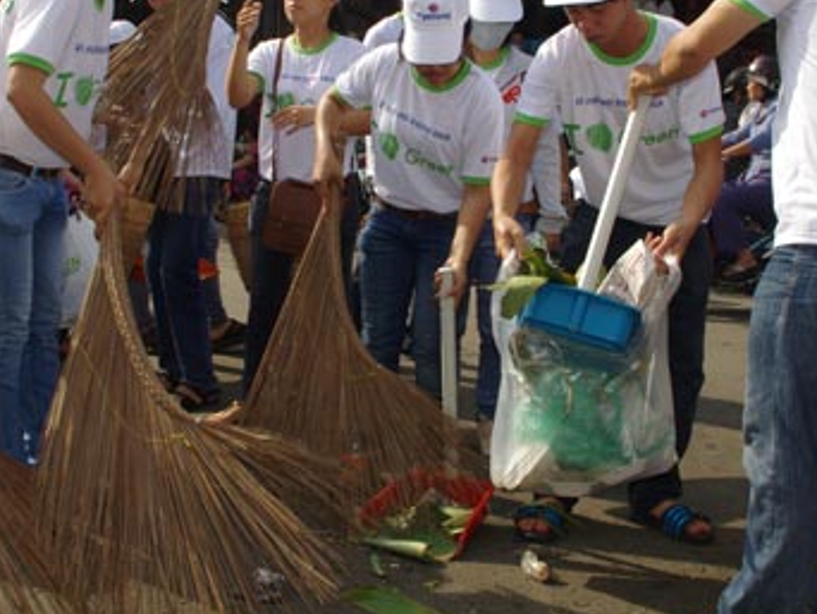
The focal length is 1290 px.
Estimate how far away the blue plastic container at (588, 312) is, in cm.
313.5
